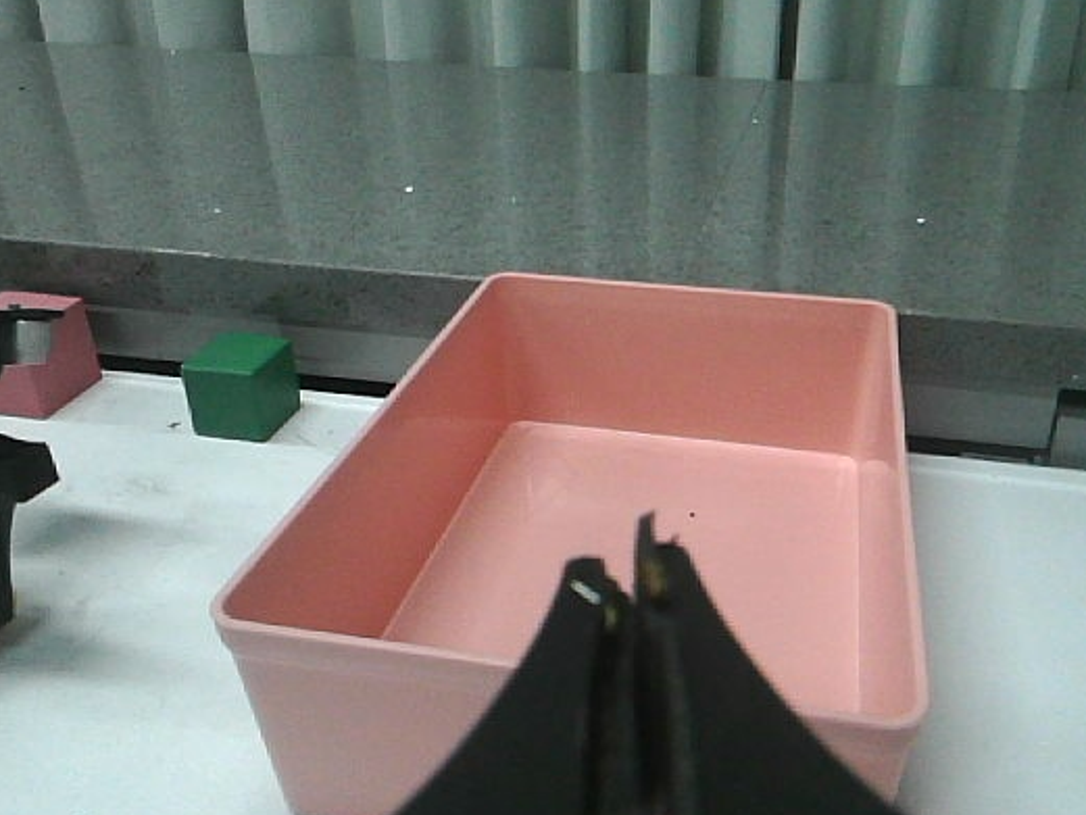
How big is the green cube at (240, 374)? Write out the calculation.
Actual size ≈ 6.7 cm
Opposite edges: (240, 334), (240, 438)
Size in the image = 438 - 334 = 104 px
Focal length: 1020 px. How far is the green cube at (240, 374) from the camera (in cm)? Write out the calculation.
Depth = focal length * actual size / size in the image = 1020 * 6.7 / 104 = 65.7 cm
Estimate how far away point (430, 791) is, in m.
0.072
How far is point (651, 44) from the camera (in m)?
1.192
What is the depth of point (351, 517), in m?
0.442
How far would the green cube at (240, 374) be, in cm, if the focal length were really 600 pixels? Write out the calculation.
Depth = focal length * actual size / size in the image = 600 * 6.7 / 104 = 38.7 cm
